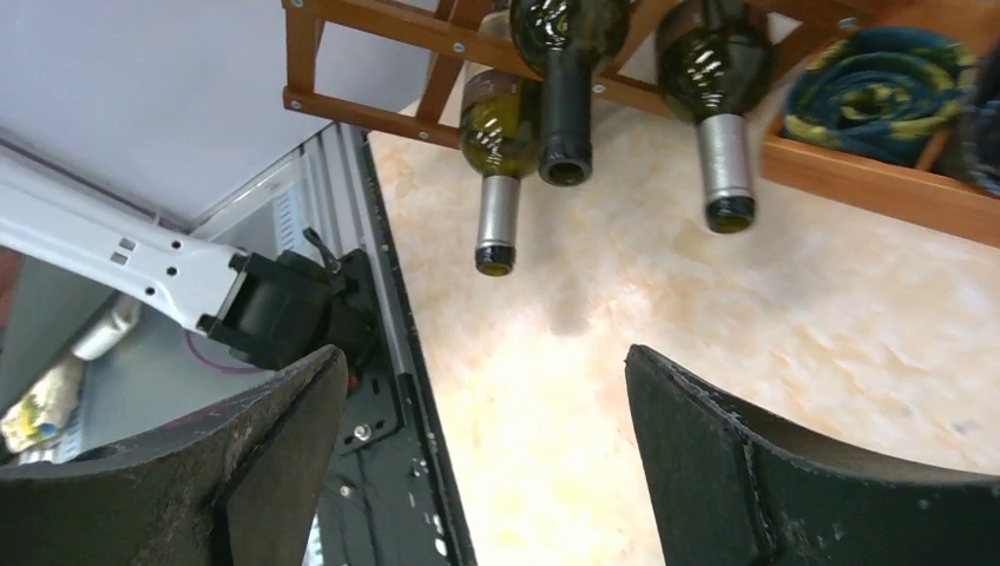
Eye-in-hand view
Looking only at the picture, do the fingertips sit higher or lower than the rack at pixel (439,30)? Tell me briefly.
The fingertips are lower in the picture.

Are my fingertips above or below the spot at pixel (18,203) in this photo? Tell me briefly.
In the photo, the fingertips are below the spot at pixel (18,203).

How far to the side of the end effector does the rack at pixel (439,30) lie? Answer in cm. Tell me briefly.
Should be 3.5 centimetres to the left.

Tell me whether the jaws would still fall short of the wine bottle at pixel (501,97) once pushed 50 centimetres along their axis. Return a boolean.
False

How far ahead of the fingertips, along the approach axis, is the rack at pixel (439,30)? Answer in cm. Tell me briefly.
Looks like 26.1 centimetres.

